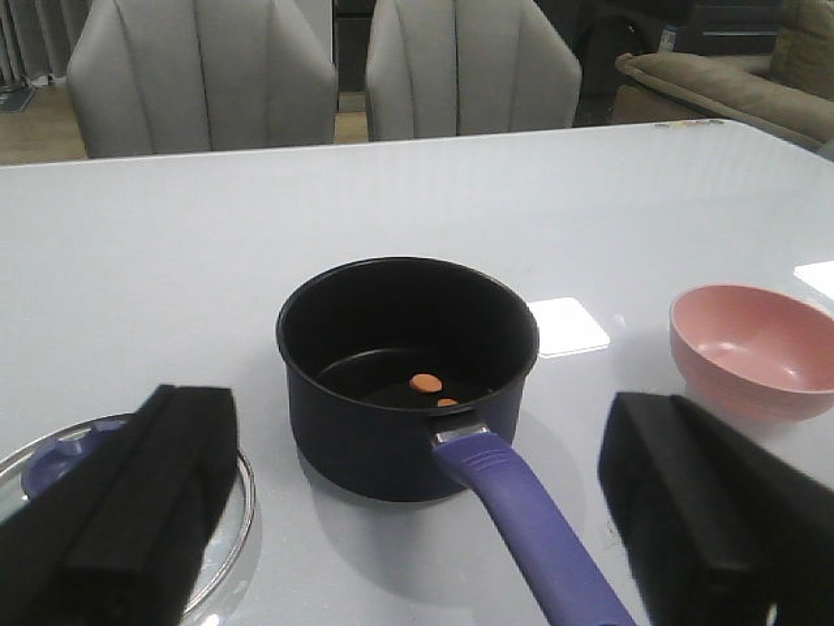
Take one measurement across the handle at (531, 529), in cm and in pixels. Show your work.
Real size ~ 2.9 cm
Edges: (506, 547), (559, 510)
Apparent size = sqrt((559 - 506)**2 + (547 - 510)**2) = 65 px
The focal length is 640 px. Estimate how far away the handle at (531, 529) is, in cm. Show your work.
Distance = focal length * real size / apparent size = 640 * 2.9 / 65 = 28.6 cm
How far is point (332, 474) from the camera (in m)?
0.403
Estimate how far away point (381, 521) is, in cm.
39.2
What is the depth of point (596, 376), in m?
0.513
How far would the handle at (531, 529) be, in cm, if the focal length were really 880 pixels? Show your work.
Distance = focal length * real size / apparent size = 880 * 2.9 / 65 = 39.3 cm
